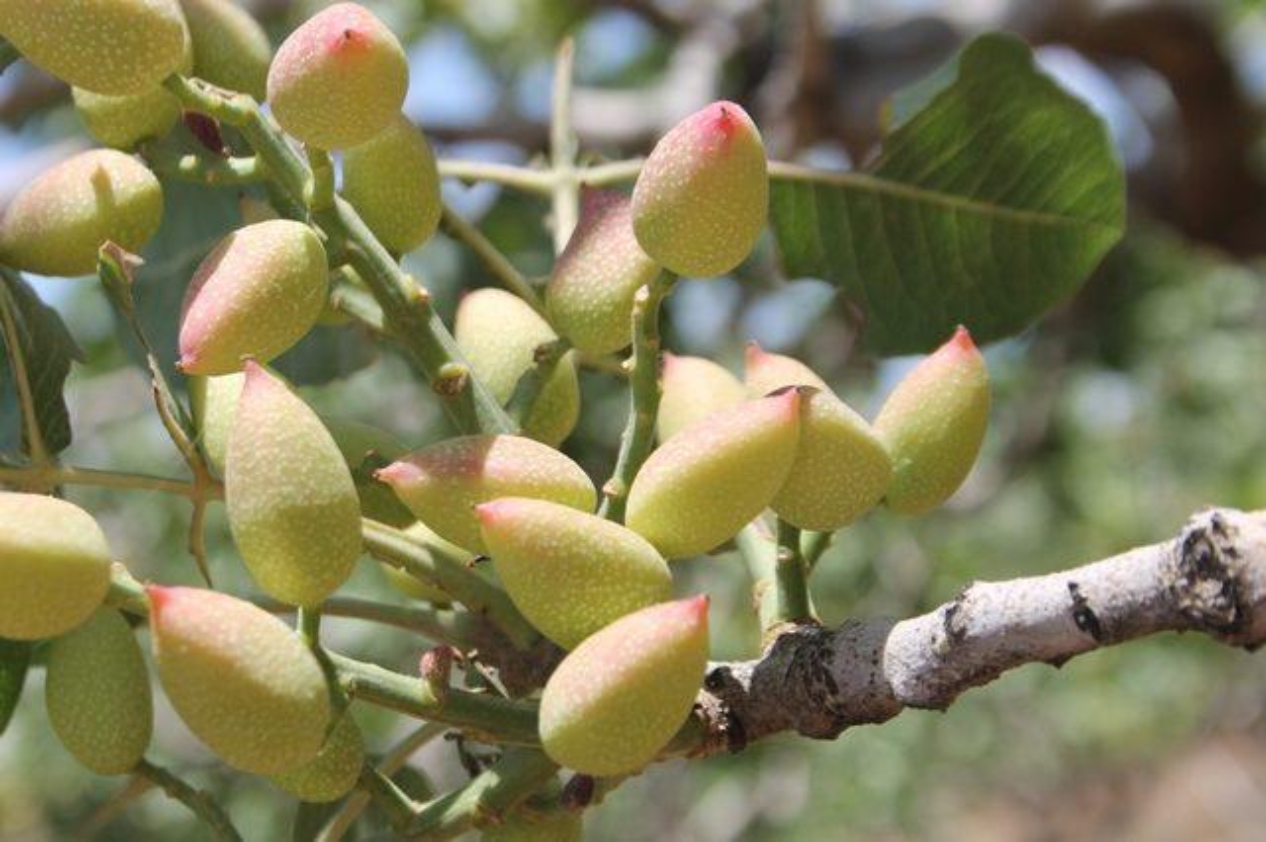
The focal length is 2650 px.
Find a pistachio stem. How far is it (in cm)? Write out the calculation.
Pixel: (639, 396)
Edges: (618, 522), (663, 271)
Span in pixels = √((663 - 618)² + (522 - 271)²) = 255 px
Real span ≈ 2.3 cm
Depth = focal length × real span / span in pixels = 2650 × 2.3 / 255 = 23.9 cm
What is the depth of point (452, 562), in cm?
24.4
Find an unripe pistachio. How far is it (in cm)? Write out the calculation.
Pixel: (289, 495)
Edges: (256, 364), (315, 603)
Span in pixels = √((315 - 256)² + (603 - 364)²) = 246 px
Real span ≈ 2.0 cm
Depth = focal length × real span / span in pixels = 2650 × 2.0 / 246 = 21.5 cm
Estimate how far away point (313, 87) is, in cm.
23.4
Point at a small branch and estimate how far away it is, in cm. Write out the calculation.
Pixel: (161, 392)
Edges: (109, 242), (208, 582)
Span in pixels = √((208 - 109)² + (582 - 242)²) = 354 px
Real span ≈ 3.3 cm
Depth = focal length × real span / span in pixels = 2650 × 3.3 / 354 = 24.7 cm
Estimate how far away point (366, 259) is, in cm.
24.4
